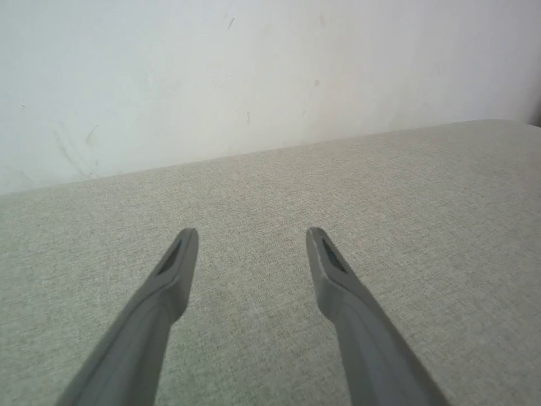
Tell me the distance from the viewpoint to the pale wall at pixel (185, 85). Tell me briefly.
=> Its depth is about 37.6 centimetres.
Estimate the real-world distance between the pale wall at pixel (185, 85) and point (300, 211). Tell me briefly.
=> approx 26.9 centimetres
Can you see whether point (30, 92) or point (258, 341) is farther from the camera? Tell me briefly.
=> My answer is point (30, 92).
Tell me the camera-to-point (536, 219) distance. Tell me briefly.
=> It's about 21.5 centimetres away.
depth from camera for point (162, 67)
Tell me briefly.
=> 35.0 centimetres, roughly.
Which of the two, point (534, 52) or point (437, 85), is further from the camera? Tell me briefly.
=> My answer is point (534, 52).
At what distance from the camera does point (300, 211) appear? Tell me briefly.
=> 21.9 centimetres from the camera.
